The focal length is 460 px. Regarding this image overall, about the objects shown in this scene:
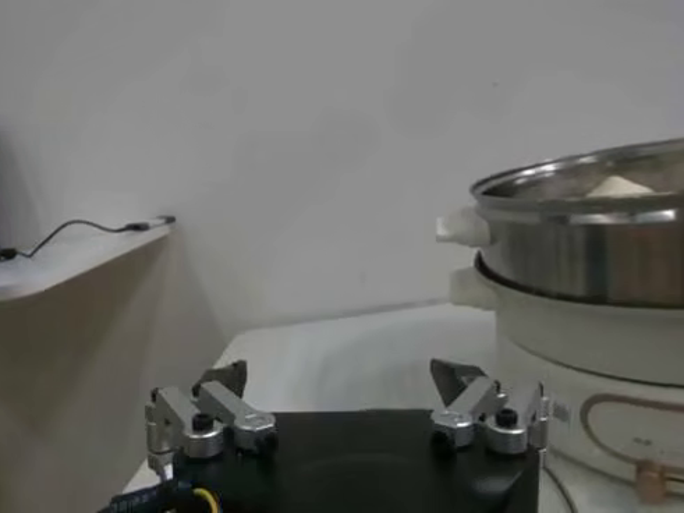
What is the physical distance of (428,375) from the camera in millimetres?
561

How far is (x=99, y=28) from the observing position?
72.2cm

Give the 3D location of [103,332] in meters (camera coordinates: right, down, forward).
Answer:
(-0.460, 0.146, 0.853)

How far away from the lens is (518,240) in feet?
1.181

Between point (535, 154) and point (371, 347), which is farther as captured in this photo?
point (535, 154)

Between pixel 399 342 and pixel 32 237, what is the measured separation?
27.42 inches

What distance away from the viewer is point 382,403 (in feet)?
1.696

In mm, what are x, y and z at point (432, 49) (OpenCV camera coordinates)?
(132, -304, 689)

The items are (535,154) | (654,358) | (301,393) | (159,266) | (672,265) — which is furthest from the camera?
(159,266)

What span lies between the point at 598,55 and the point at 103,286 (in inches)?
34.94

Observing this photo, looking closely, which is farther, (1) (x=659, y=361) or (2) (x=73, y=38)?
(2) (x=73, y=38)

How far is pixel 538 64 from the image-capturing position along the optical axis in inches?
26.76

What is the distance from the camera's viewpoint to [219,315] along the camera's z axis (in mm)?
828

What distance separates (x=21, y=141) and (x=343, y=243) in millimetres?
600

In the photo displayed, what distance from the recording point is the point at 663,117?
0.679 metres

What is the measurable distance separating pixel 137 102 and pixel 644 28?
0.760m

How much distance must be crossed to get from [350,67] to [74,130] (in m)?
0.484

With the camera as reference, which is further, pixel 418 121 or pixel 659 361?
pixel 418 121

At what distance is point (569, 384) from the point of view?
13.94 inches

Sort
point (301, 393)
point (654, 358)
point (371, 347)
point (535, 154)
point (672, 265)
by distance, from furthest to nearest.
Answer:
point (535, 154)
point (371, 347)
point (301, 393)
point (654, 358)
point (672, 265)

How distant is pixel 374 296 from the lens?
31.31 inches

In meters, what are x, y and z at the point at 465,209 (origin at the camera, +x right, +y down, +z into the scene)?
(0.116, -0.044, 0.441)

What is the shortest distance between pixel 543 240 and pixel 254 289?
0.564 meters
